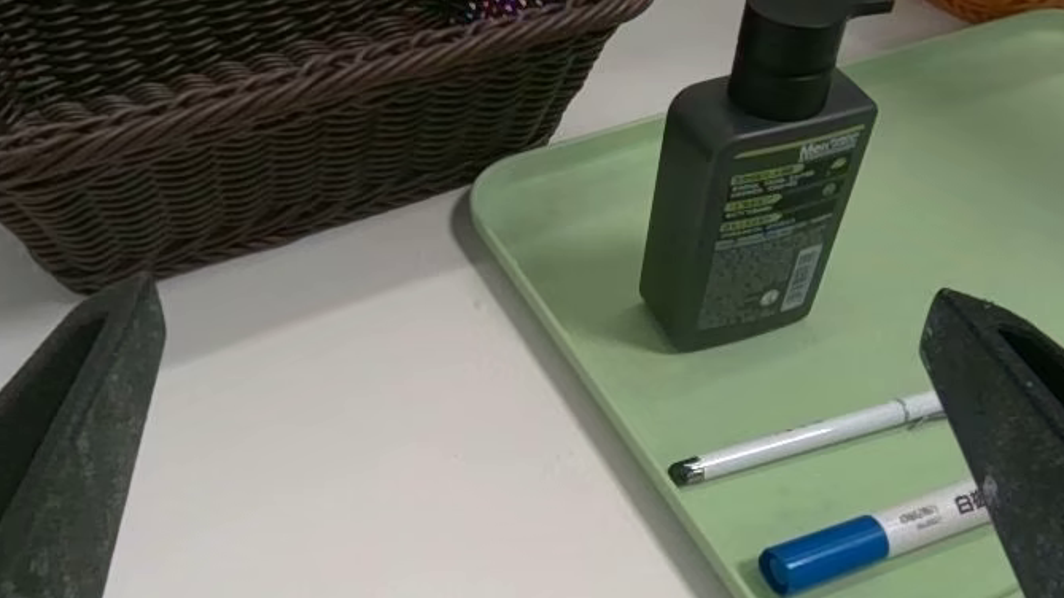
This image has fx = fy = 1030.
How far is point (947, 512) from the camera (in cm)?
33.0
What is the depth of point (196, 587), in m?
0.332
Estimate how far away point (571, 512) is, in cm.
35.0
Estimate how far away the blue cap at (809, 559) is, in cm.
33.3
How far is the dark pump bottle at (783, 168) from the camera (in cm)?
35.8
